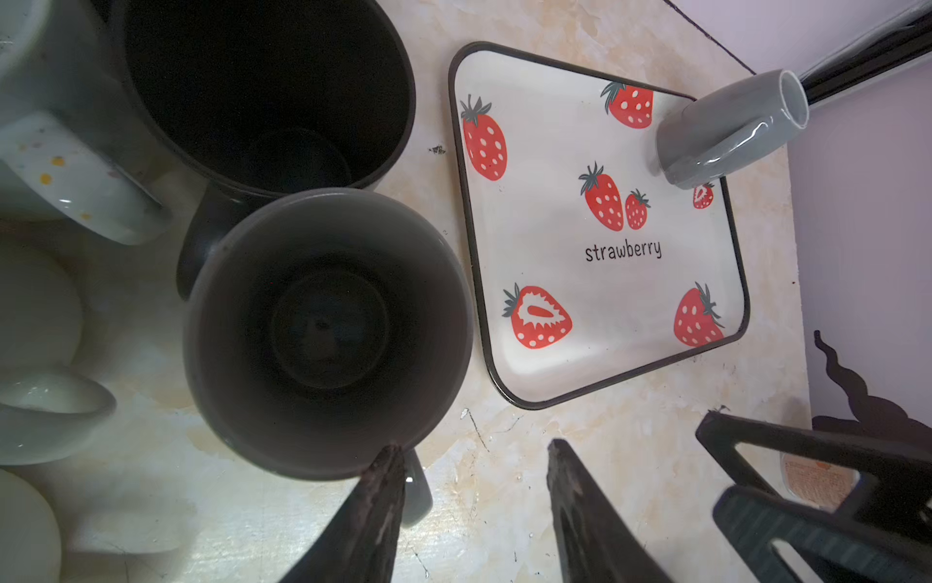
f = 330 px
A card covers exactly one half of the image, right or left. Which half must it be if the mug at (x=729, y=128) is showing? Answer: left
If the gripper swept sideways toward the mug, which of its sides, right or left, would the gripper reach last, as seen from the camera? Answer: right
